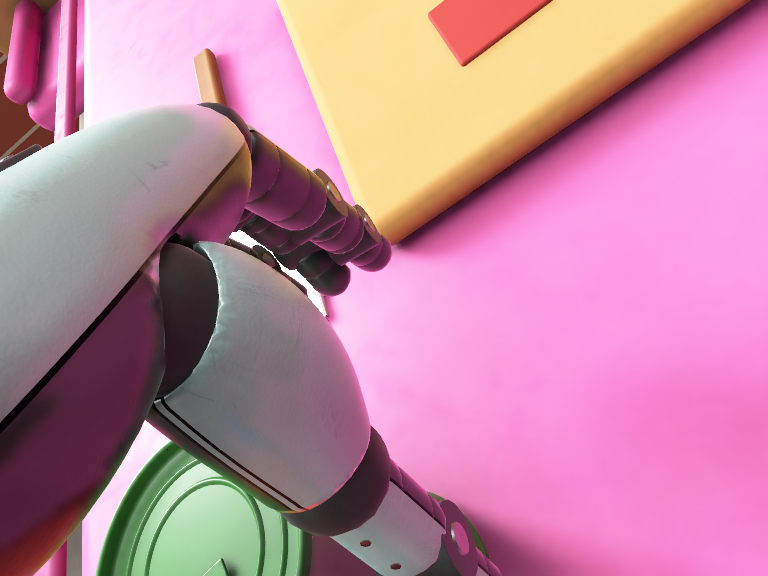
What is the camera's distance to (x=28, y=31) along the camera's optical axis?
1332 millimetres

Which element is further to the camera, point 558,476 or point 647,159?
point 647,159

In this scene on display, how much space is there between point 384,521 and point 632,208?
169 millimetres

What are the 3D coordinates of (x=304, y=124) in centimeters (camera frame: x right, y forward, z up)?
(-4.6, 37.6, 9.5)

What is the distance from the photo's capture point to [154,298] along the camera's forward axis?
0.266 feet

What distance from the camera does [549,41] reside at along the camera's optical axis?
0.898ft

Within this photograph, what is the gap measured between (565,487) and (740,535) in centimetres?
5.1

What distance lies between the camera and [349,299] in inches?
11.71

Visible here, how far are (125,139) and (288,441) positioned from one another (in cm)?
5.2

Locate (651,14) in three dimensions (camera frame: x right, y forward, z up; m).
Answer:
(0.103, 0.251, 0.106)

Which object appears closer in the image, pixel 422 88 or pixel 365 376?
pixel 365 376

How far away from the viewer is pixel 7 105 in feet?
7.246

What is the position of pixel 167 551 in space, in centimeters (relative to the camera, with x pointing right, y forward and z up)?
(-5.4, 16.1, -6.5)

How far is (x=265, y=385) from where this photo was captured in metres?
0.092

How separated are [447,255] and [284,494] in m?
0.185

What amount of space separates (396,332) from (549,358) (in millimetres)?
69

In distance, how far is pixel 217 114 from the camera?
0.413 ft

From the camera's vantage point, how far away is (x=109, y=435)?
7.0cm

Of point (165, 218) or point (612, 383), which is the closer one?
point (165, 218)

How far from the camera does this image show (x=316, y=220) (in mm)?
172

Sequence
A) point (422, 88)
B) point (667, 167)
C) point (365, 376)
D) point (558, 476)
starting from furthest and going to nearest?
1. point (422, 88)
2. point (365, 376)
3. point (667, 167)
4. point (558, 476)

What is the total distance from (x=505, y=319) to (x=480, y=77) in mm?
112

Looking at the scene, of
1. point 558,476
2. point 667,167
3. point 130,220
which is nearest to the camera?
point 130,220
